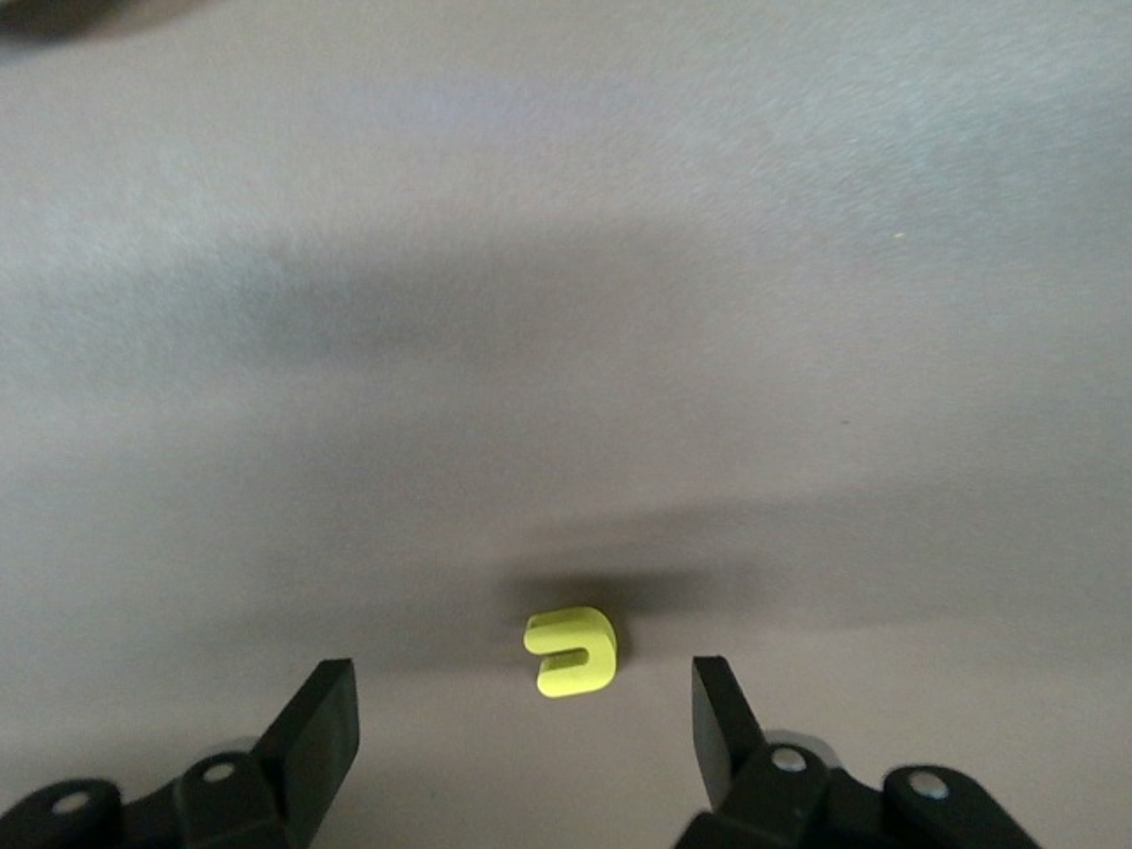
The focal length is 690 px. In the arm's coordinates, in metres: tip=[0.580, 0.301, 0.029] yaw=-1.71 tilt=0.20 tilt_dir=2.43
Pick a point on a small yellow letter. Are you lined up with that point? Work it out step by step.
Small yellow letter: pixel (572, 651)
Going straight down, the gripper lands at: (542, 608)
Error right in the picture ~ 0.008 m
Error up in the picture ~ -0.015 m
Picture right, in the arm's axes = (cos(yaw), sin(yaw)) = (cos(-1.71), sin(-1.71)) = (-0.139, -0.990)
Picture up, in the arm's axes = (-sin(yaw), cos(yaw)) = (0.990, -0.139)
Move = error right * picture right + error up * picture up = 0.008 * (-0.139, -0.990) + (-0.015) * (0.990, -0.139) = (-0.016, -0.006) m
Goal = tip + move = (0.580, 0.301) + (-0.016, -0.006) = (0.564, 0.295) m
Distance to move = sqrt((-0.016)**2 + (-0.006)**2) = 0.017 m
Lined up (within 0.02 m)? 0.017 < 0.02, so yes
